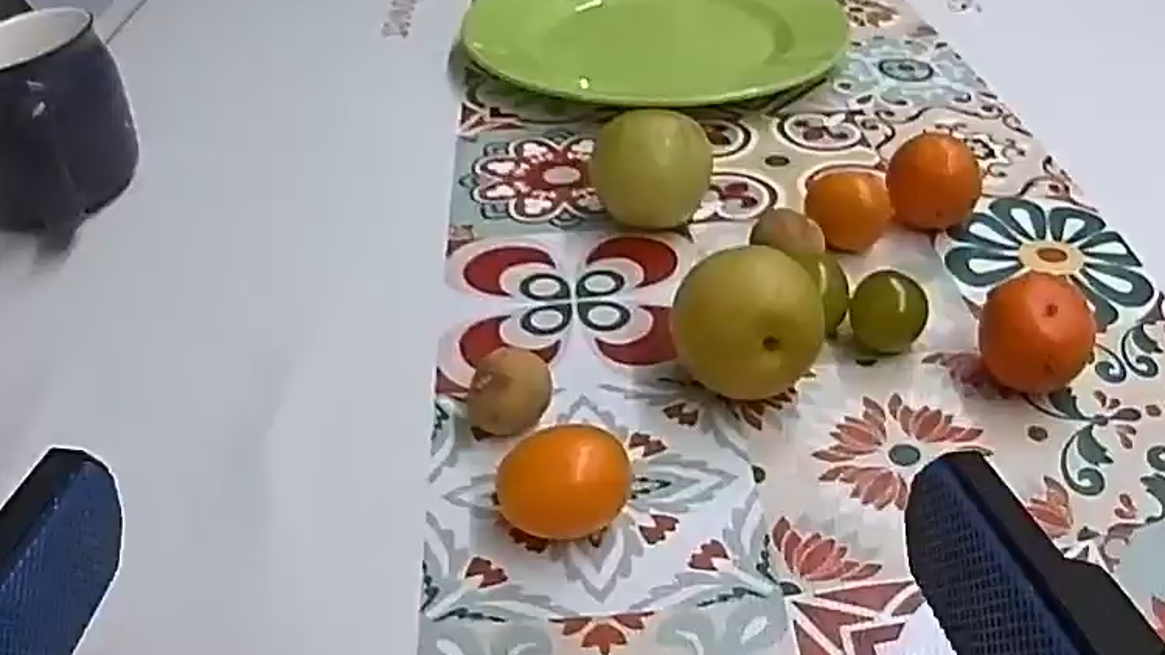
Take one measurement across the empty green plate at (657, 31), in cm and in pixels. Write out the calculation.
True size ≈ 21.7 cm
Edges: (460, 31), (848, 31)
Size in the image = 848 − 460 = 388 px
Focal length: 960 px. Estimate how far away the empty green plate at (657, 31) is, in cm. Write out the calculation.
Distance = focal length × true size / size in the image = 960 × 21.7 / 388 = 53.7 cm
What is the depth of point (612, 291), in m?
0.356
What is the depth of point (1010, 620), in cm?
7.8
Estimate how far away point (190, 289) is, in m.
0.375
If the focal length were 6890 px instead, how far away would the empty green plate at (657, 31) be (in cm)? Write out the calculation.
Distance = focal length × true size / size in the image = 6890 × 21.7 / 388 = 385.3 cm
